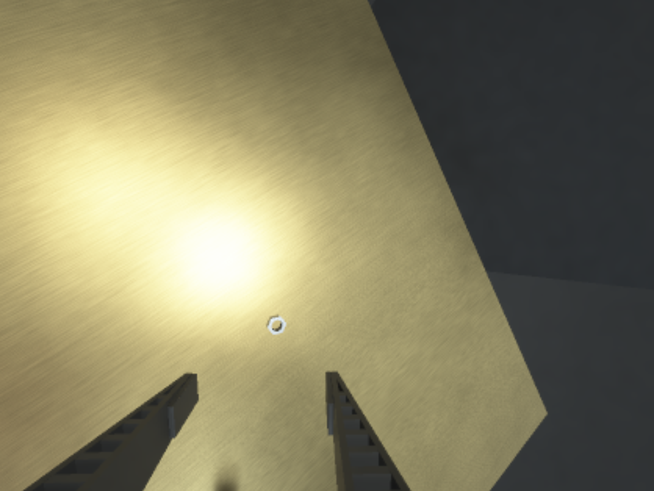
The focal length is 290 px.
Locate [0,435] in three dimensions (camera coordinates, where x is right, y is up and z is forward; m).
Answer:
(-0.190, -0.111, 0.160)

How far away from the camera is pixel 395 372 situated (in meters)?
0.27

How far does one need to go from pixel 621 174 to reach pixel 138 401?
0.63 m

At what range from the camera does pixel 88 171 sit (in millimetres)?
177

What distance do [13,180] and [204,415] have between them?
7.45 inches

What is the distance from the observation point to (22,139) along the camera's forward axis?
16.4cm

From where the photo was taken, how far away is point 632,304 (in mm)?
1968

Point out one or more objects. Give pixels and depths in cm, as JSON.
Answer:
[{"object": "nut", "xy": [276, 330], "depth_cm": 21.9}]

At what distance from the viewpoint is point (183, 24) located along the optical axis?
0.20 metres

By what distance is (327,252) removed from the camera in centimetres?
24.1

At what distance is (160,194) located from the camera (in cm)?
19.2

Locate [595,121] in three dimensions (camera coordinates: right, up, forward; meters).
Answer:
(0.375, 0.172, 0.408)

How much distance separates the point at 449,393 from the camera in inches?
11.81

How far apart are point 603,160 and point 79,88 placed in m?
0.61

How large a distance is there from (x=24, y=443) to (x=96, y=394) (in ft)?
0.14
